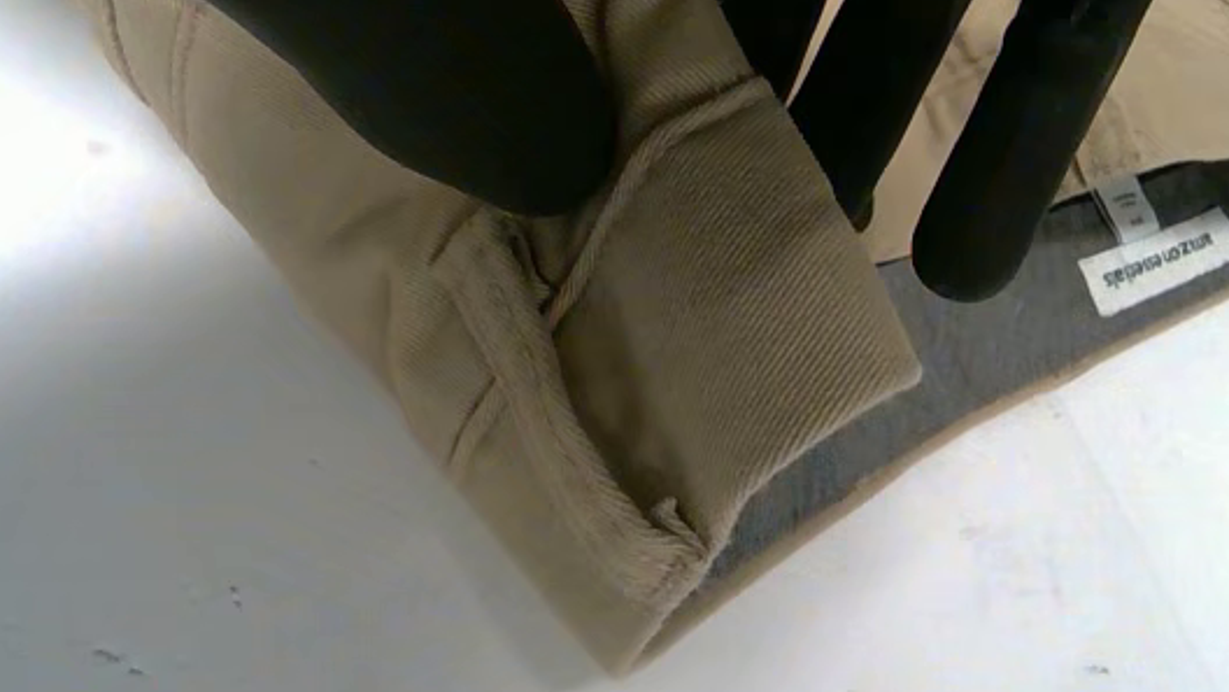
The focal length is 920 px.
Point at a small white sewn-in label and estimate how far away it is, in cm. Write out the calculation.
Position in the image: (1160, 262)
Edge pixels: (1155, 233), (1177, 287)
Size in pixels = √((1177 - 1155)² + (287 - 233)²) = 58 px
Physical size ≈ 1.7 cm
Distance from the camera = focal length × physical size / size in pixels = 920 × 1.7 / 58 = 27.0 cm
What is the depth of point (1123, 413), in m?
0.243
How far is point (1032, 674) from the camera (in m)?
0.198
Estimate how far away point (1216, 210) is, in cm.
28.1
